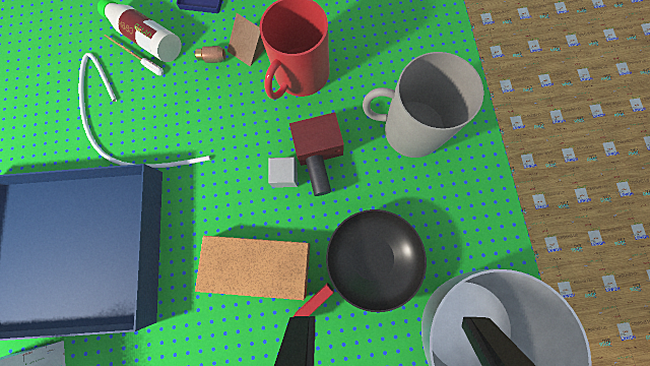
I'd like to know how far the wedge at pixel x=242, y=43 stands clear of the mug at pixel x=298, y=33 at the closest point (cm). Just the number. 3.0
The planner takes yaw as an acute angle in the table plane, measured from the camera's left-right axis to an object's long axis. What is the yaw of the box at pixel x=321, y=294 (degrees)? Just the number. 42
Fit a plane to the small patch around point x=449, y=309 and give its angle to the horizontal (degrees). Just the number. 0
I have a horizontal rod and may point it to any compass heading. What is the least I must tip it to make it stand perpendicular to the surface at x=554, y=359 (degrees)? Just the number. 10
